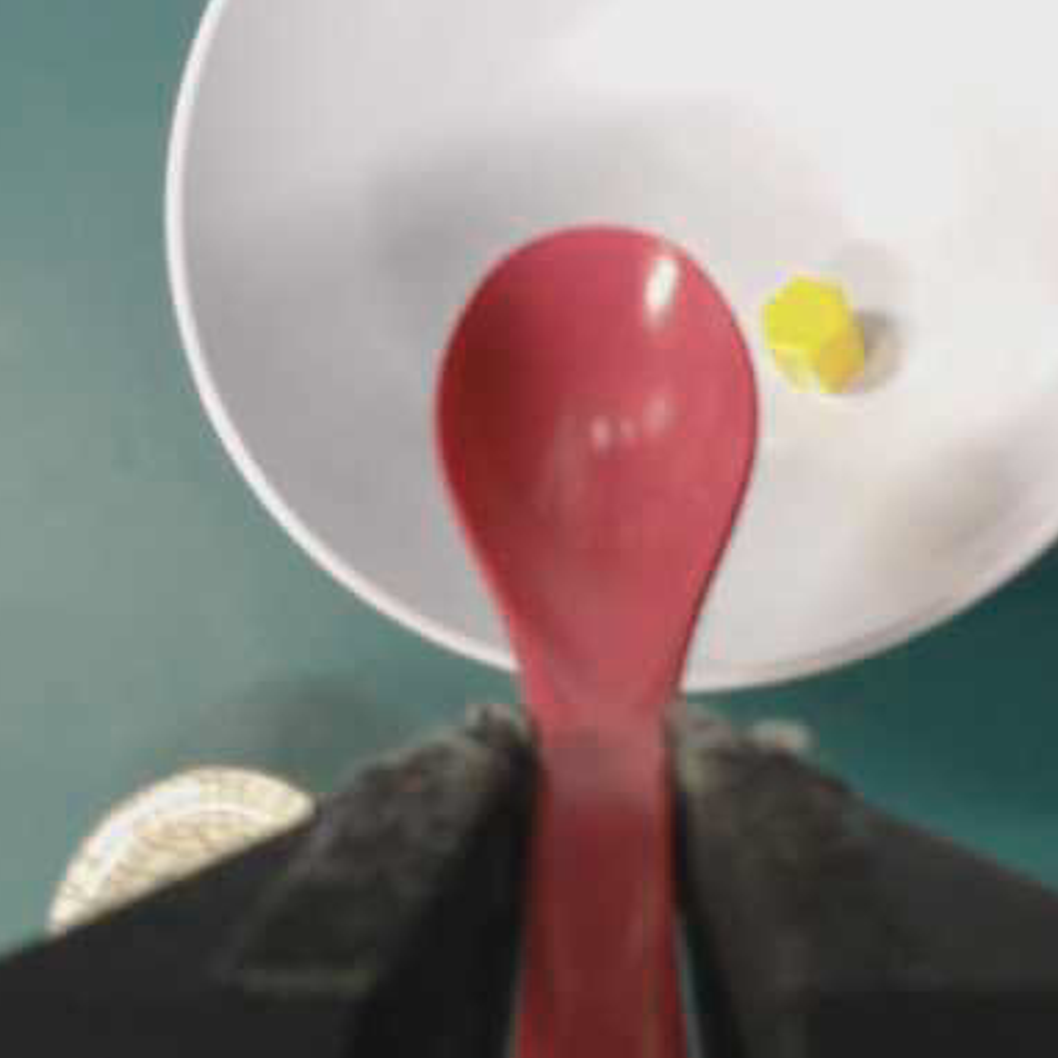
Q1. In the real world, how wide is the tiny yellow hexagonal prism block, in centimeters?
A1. 1.7

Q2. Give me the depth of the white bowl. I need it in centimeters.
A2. 28.3

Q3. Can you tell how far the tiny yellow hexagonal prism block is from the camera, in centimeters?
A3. 29.4

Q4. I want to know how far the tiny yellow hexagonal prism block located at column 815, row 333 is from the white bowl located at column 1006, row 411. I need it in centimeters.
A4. 3.4

